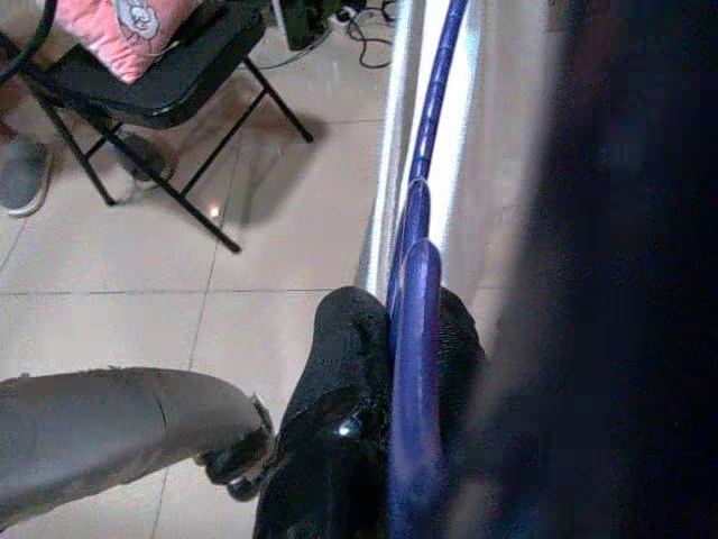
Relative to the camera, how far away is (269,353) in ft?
2.940

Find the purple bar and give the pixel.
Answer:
(415, 292)

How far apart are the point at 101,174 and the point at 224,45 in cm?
66.7

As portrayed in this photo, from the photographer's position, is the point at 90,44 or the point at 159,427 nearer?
the point at 159,427

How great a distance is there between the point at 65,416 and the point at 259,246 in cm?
75.2

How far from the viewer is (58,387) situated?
12.31 inches

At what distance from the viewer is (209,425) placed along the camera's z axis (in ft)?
1.409

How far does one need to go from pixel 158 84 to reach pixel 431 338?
34.68 inches

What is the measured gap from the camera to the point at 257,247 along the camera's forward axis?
104.0 cm

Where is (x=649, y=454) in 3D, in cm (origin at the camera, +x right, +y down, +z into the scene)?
(4.6, 3.0, 7.1)

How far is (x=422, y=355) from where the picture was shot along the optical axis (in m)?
0.065

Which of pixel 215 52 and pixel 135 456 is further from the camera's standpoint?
pixel 215 52

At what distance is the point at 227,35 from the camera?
837mm

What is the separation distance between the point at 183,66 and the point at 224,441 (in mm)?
666

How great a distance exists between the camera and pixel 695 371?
80 mm

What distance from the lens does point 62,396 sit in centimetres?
30.8

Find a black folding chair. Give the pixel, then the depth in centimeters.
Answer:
[168, 66], 81.6 centimeters

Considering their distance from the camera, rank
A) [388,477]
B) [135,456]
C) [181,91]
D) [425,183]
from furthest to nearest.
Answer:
[181,91] → [135,456] → [425,183] → [388,477]

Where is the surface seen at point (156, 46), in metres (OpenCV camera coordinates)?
(-0.371, -0.396, 0.815)
